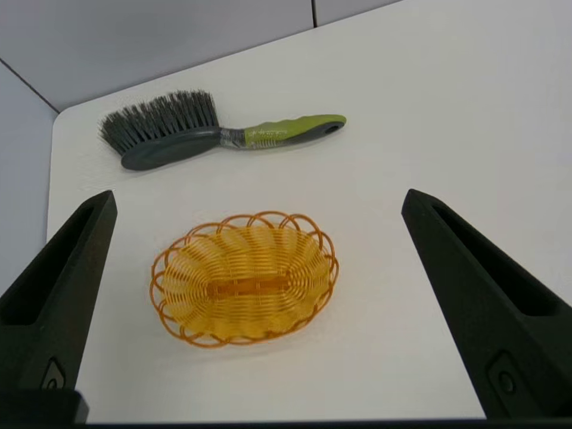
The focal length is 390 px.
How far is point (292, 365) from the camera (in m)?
0.374
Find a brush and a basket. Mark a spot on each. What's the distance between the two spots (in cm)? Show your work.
Brush: pixel (162, 130), depth ≈ 46.9 cm
Basket: pixel (244, 276), depth ≈ 40.6 cm
Gap in the image plane ≈ 19.6 cm
Depth gap = 46.9 − 40.6 = 6.3 cm
Total distance = √(gap in the image plane² + depth gap²) = √(19.6² + 6.3²) = 20.6 cm
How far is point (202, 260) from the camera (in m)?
0.414
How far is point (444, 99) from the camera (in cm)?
44.1
